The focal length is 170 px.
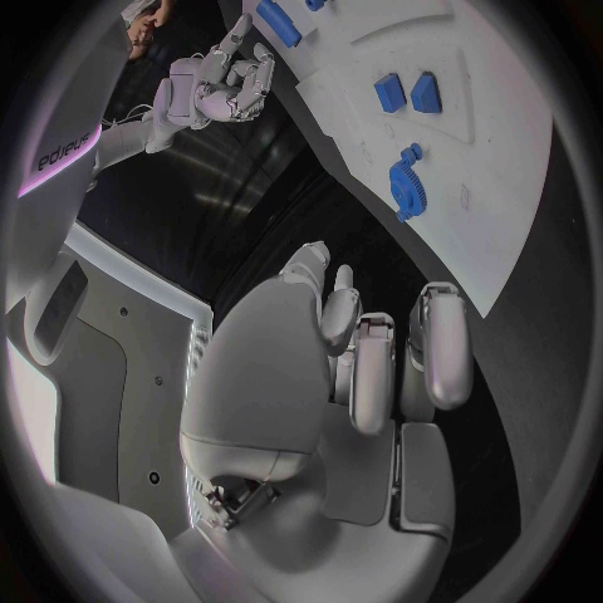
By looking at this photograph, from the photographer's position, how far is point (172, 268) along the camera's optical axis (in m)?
1.347

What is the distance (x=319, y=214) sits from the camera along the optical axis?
0.925 m

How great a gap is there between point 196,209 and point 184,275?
0.585 m

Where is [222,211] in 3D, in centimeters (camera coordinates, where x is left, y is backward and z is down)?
(64.6, -121.4, -59.9)

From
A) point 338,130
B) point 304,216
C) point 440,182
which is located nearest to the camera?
point 440,182

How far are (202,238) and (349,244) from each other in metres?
1.243

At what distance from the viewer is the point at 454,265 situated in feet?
0.547

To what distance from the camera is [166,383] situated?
1.023m

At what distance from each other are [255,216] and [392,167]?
4.349 feet

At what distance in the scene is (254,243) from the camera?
1428 mm

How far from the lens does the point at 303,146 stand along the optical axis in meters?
1.055

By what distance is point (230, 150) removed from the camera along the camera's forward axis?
960 mm

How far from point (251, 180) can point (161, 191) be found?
2.431 feet

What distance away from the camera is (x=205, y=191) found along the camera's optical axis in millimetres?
1078

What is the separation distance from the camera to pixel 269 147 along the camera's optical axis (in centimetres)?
101.9

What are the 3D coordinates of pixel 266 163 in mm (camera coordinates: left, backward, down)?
(266, -1086, -833)

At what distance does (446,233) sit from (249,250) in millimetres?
1476

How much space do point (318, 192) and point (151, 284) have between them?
1.547 m

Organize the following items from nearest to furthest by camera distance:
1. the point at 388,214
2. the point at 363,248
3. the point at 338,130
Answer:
the point at 338,130
the point at 388,214
the point at 363,248

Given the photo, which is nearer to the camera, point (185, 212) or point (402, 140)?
point (402, 140)

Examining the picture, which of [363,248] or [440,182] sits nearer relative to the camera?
[440,182]

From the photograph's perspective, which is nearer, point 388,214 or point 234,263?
point 388,214

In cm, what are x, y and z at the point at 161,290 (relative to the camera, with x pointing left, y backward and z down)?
(130.1, -124.8, -9.7)
